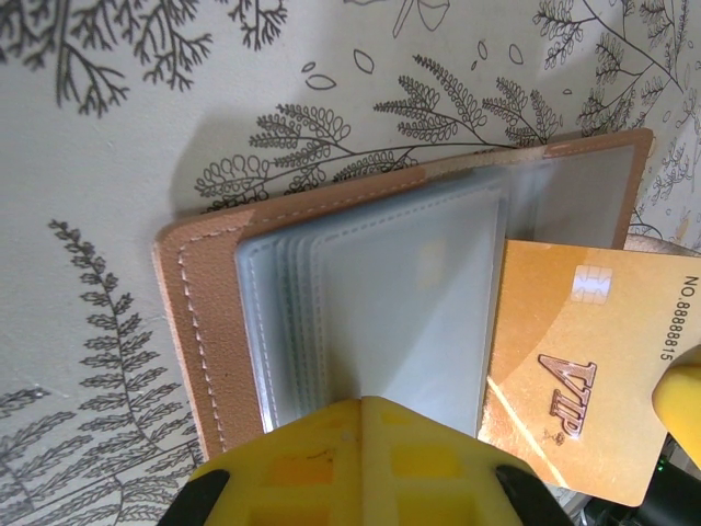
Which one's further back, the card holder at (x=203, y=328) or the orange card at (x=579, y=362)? The orange card.
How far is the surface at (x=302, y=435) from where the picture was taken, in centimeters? 7.4 centimeters.
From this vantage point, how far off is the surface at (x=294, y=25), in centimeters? 7.0 centimeters.
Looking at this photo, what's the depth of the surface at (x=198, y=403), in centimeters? 7.7 centimeters.
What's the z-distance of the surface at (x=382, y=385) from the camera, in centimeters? 9.7 centimeters.
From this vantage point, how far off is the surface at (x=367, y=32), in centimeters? 7.9 centimeters.
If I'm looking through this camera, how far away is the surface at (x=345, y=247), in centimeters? 7.8 centimeters.
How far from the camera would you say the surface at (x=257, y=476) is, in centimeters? 6.3 centimeters.
